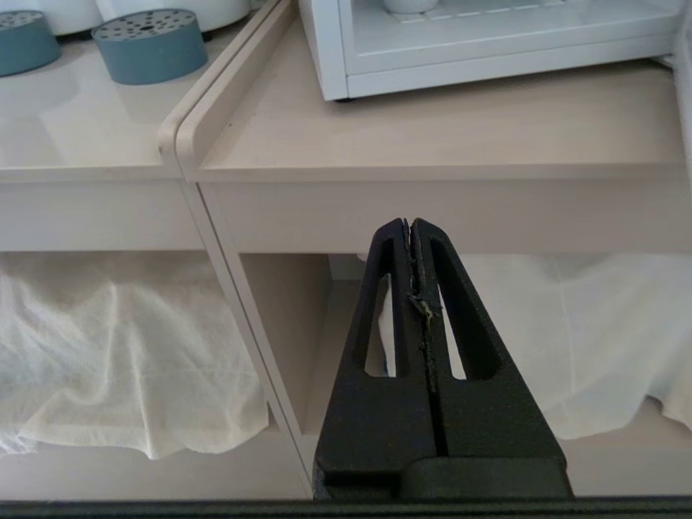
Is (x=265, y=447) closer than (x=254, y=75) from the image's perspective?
No

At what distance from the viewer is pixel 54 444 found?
0.815m

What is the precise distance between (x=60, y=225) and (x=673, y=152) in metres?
0.563

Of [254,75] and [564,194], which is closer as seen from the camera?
[564,194]

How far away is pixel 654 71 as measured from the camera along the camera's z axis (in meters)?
0.452

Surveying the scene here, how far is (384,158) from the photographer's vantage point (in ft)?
1.265

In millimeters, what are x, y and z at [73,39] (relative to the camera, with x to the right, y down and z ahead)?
(-412, -333, 714)

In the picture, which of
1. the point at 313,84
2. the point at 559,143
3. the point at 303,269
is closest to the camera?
the point at 559,143

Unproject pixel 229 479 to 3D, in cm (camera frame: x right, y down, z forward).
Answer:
(-22.6, 42.7, 90.4)

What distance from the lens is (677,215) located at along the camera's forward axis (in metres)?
0.378

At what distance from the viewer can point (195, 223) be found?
1.500 ft

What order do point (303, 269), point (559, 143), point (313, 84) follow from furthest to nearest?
point (303, 269) → point (313, 84) → point (559, 143)

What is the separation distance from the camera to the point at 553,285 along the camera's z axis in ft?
1.940

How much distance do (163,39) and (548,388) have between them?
683 millimetres

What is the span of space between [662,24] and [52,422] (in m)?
1.023

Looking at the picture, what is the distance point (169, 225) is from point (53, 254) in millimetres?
429

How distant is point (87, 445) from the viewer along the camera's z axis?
80.4 centimetres

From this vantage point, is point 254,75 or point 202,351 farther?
point 202,351

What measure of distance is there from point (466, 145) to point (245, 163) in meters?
0.189

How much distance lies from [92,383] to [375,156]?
668mm

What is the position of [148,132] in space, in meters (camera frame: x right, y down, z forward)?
(-0.190, -0.122, 0.455)

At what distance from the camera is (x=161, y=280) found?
72.9 centimetres

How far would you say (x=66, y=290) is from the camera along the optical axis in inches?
29.47
